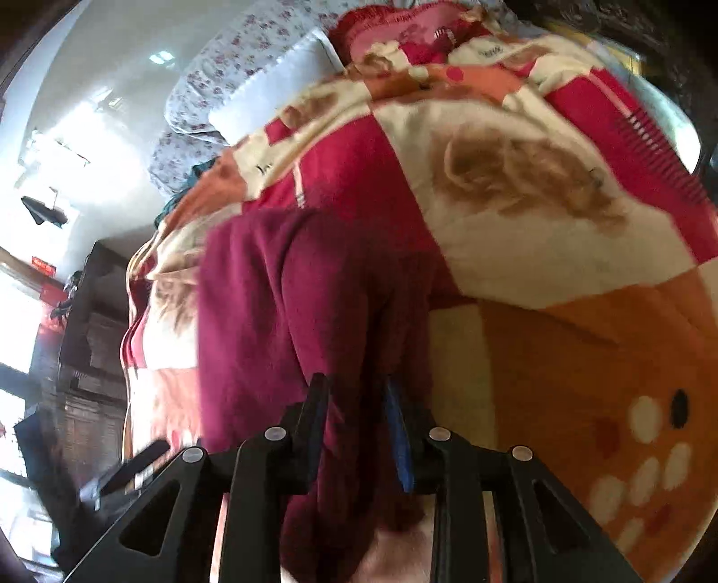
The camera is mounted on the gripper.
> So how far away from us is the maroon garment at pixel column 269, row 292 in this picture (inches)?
6.6
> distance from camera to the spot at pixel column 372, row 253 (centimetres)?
16.0
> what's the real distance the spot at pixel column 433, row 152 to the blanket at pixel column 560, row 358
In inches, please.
9.2
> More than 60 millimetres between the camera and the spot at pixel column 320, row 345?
yes
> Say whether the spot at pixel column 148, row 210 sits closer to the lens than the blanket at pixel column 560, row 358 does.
no
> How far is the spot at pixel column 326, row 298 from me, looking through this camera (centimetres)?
14.0
